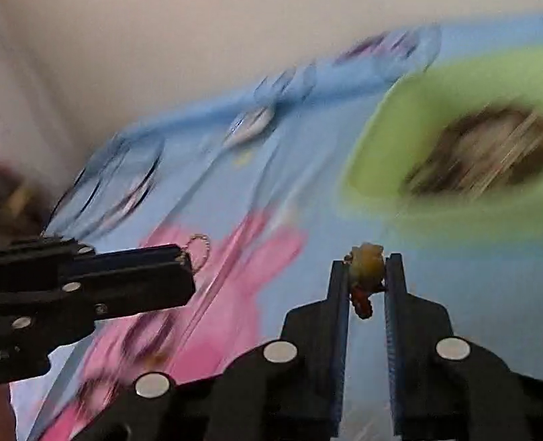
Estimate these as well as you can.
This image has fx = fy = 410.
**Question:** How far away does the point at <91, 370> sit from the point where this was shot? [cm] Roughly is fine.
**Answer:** 33 centimeters.

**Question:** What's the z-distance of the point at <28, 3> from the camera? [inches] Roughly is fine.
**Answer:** 25 inches.

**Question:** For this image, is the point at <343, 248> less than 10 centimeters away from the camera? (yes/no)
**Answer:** No.

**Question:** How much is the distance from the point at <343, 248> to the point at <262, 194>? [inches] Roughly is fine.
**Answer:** 5 inches.

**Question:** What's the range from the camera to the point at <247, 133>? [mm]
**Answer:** 494 millimeters.

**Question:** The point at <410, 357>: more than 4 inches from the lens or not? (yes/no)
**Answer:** No.

